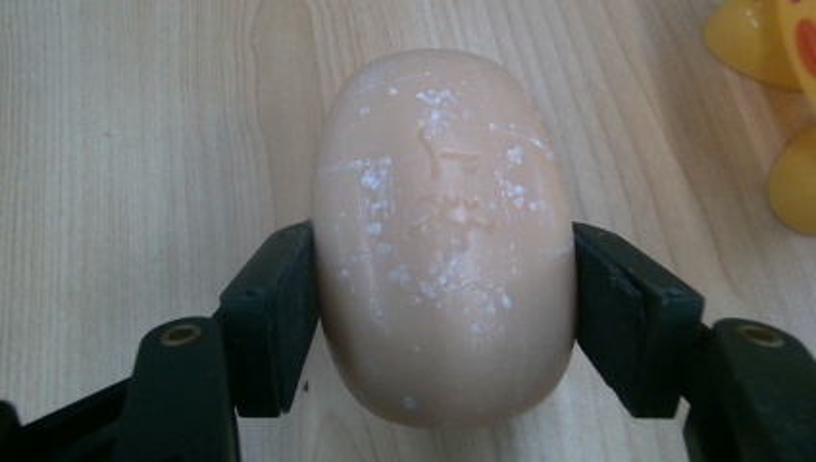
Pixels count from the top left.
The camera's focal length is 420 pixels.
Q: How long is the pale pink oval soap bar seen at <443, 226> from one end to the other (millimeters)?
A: 77 millimeters end to end.
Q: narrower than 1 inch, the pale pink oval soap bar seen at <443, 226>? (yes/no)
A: no
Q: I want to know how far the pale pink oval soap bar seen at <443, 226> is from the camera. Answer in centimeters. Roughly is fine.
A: It's roughly 7 centimeters from the lens.
